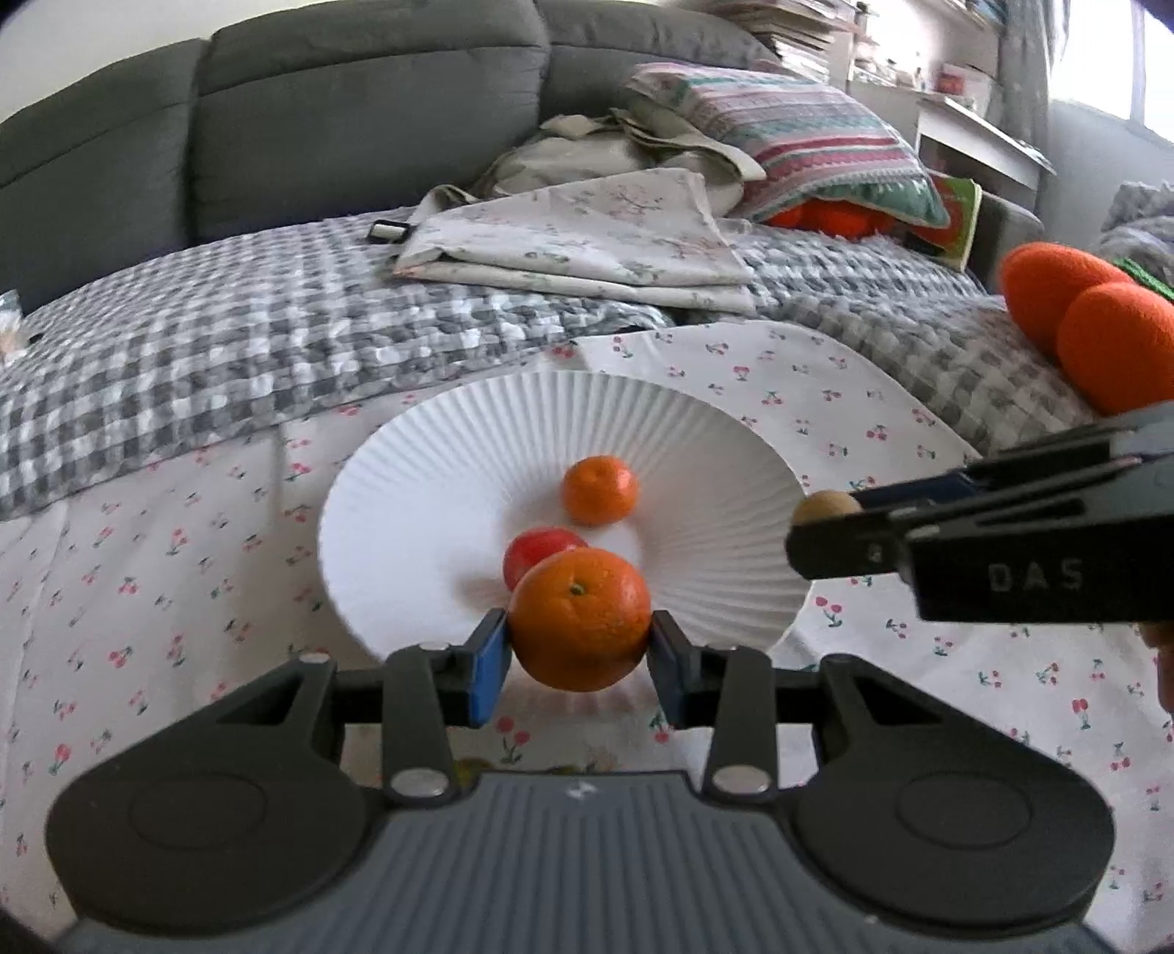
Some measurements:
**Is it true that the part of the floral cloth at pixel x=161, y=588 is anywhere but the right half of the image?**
yes

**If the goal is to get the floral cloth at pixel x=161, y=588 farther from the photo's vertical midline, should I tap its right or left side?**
right

